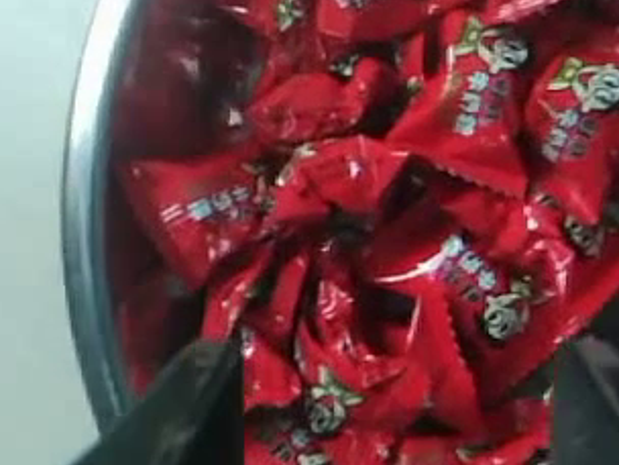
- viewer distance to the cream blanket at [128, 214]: Not in frame
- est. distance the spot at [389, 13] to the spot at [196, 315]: 3.0 in
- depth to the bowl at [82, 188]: 8.1 in
